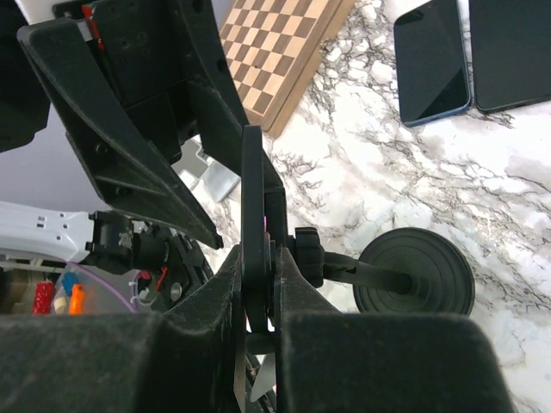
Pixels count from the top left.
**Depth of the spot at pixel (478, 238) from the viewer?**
Roughly 302mm

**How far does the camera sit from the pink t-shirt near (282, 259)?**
I'd need a view that shows the pink t-shirt, and this one doesn't.

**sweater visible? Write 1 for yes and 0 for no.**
0

